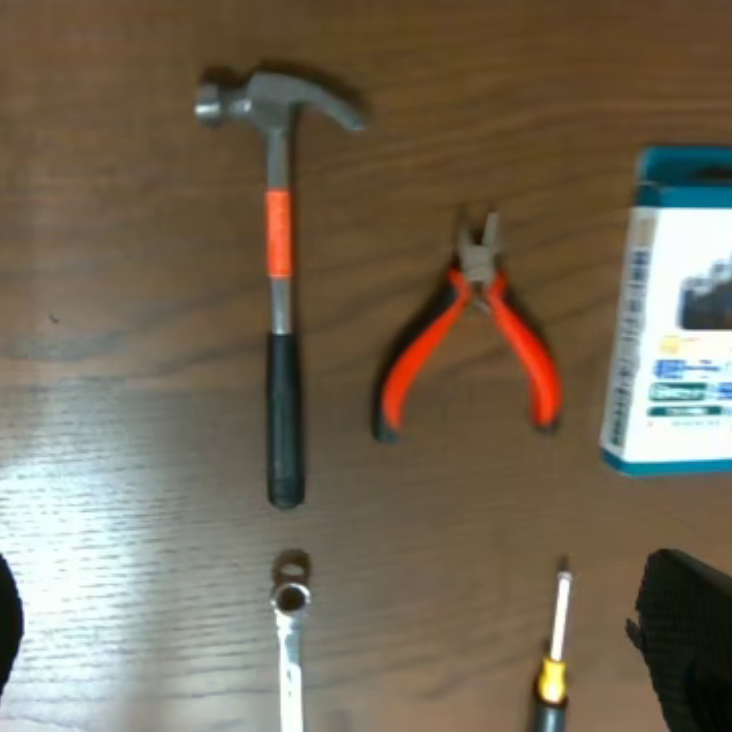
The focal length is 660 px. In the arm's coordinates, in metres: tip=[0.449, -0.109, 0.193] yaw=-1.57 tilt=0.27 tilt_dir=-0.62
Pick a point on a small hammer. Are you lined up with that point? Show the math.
Small hammer: at (265, 102)
Where the gripper would land: (244, 347)
Gap right in the picture ≈ 0.008 m
Gap up in the picture ≈ 0.098 m
Picture right, in the arm's axes = (cos(yaw), sin(yaw)) = (cos(-1.57), sin(-1.57)) = (0.001, -1.000)
Picture up, in the arm's axes = (-sin(yaw), cos(yaw)) = (1.000, 0.001)
Move = gap right · picture right + gap up · picture up = 0.008 · (0.001, -1.000) + 0.098 · (1.000, 0.001) = (0.098, -0.008) m
Target = tip + move = (0.449, -0.109) + (0.098, -0.008) = (0.547, -0.117) m
Distance to move = √(0.098² + (-0.008)²) = 0.098 m
Lined up (within 0.02 m)? 0.098 ≥ 0.02, so no
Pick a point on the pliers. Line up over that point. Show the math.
Pliers: at (476, 285)
Where the gripper would land: (244, 347)
Gap right in the picture ≈ 0.102 m
Gap up in the picture ≈ 0.027 m
Picture right, in the arm's axes = (cos(yaw), sin(yaw)) = (cos(-1.57), sin(-1.57)) = (0.001, -1.000)
Picture up, in the arm's axes = (-sin(yaw), cos(yaw)) = (1.000, 0.001)
Move = gap right · picture right + gap up · picture up = 0.102 · (0.001, -1.000) + 0.027 · (1.000, 0.001) = (0.027, -0.102) m
Target = tip + move = (0.449, -0.109) + (0.027, -0.102) = (0.476, -0.211) m
Distance to move = √(0.027² + (-0.102)²) = 0.106 m
Already lined up (within 0.02 m)? 0.106 ≥ 0.02, so no
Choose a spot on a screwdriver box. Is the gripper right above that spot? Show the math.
Screwdriver box: at (724, 222)
Where the gripper would land: (244, 347)
Gap right in the picture ≈ 0.205 m
Gap up in the picture ≈ 0.056 m
Picture right, in the arm's axes = (cos(yaw), sin(yaw)) = (cos(-1.57), sin(-1.57)) = (0.001, -1.000)
Picture up, in the arm's axes = (-sin(yaw), cos(yaw)) = (1.000, 0.001)
Move = gap right · picture right + gap up · picture up = 0.205 · (0.001, -1.000) + 0.056 · (1.000, 0.001) = (0.056, -0.205) m
Target = tip + move = (0.449, -0.109) + (0.056, -0.205) = (0.505, -0.314) m
Distance to move = √(0.056² + (-0.205)²) = 0.213 m
Lined up (within 0.02 m)? 0.213 ≥ 0.02, so no
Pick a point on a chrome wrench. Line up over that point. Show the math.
Chrome wrench: at (291, 596)
Where the gripper would land: (244, 347)
Gap right in the picture ≈ 0.021 m
Gap up in the picture ≈ -0.120 m
Picture right, in the arm's axes = (cos(yaw), sin(yaw)) = (cos(-1.57), sin(-1.57)) = (0.001, -1.000)
Picture up, in the arm's axes = (-sin(yaw), cos(yaw)) = (1.000, 0.001)
Move = gap right · picture right + gap up · picture up = 0.021 · (0.001, -1.000) + (-0.120) · (1.000, 0.001) = (-0.120, -0.021) m
Target = tip + move = (0.449, -0.109) + (-0.120, -0.021) = (0.329, -0.130) m
Distance to move = √((-0.120)² + (-0.021)²) = 0.122 m
Already lined up (within 0.02 m)? 0.122 ≥ 0.02, so no
